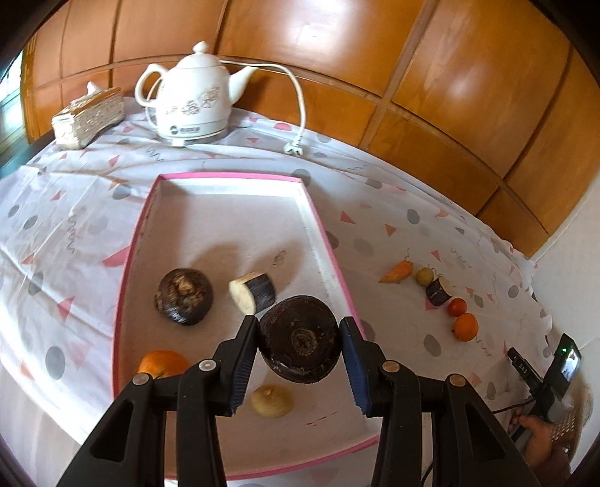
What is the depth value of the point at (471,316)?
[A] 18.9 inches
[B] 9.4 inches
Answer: [B]
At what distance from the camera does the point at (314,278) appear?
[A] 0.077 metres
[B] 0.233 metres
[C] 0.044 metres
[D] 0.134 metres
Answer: [B]
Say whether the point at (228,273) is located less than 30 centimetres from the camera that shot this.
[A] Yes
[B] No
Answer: [A]
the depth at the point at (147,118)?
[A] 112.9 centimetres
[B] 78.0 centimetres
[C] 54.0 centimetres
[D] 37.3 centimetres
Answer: [D]
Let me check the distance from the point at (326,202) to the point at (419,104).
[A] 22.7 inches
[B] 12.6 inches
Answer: [B]
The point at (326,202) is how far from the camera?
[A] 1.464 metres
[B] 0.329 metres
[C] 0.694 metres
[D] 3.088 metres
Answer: [B]
